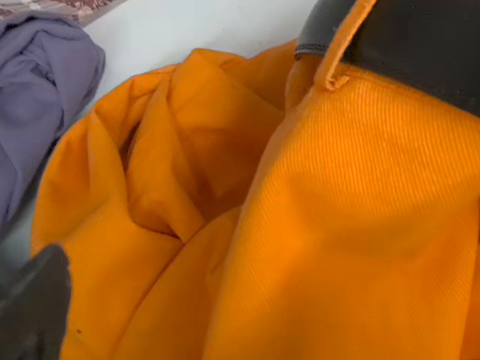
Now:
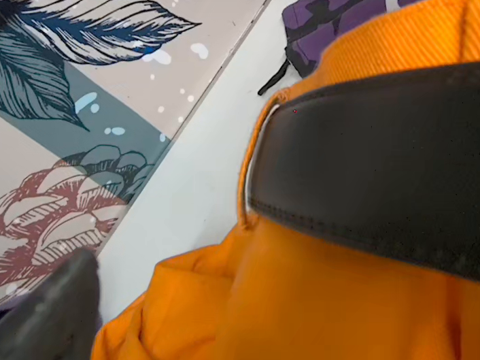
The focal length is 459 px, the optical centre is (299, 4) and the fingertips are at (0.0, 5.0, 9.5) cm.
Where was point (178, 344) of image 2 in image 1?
[198, 121]
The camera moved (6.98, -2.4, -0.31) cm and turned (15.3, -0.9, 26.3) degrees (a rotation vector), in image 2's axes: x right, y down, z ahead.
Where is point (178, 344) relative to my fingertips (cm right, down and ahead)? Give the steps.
Match in image 1: (198, 121)
Lens distortion: small
Without the rotation = (198, 121) rotated by (-15.3, 0.9, -26.3) degrees = (293, 297)
Shift in x = 293 - 178 = 115 px
Pixels from centre = 293 - 299 = -6 px
Depth = (focal length × move right - pixels from centre × move ahead) / shift = (459 × 6.98 - (-6) × (-0.31)) / 115 = (3203.82 - 1.86) / 115 = 3201.96 / 115 = 27.8 cm
Right of the camera ≈ -7.3 cm
Down from the camera ≈ 19.3 cm
Offset = (right, down, depth) - fingertips = (-7.3, 19.3, 27.8) - (0.0, 5.0, 9.5) = (-7.3, 14.3, 18.3) cm
Is that point where the fingertips would close? no
